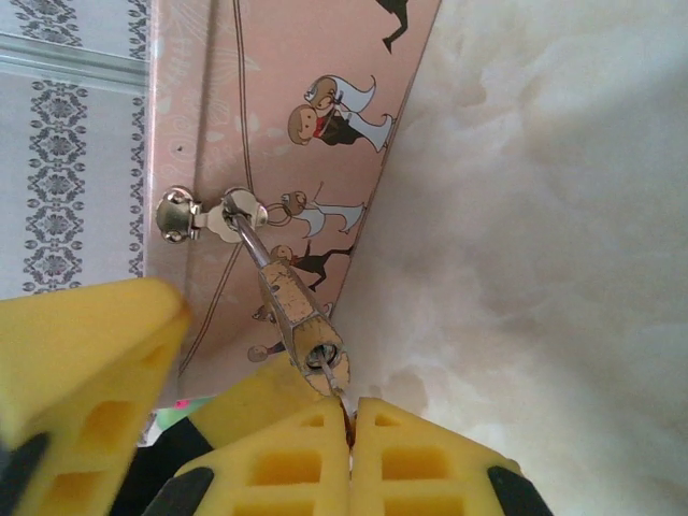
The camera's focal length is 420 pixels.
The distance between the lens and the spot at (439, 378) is 133 mm.
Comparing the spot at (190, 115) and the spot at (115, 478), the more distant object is the spot at (190, 115).
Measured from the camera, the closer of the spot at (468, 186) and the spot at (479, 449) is the spot at (479, 449).
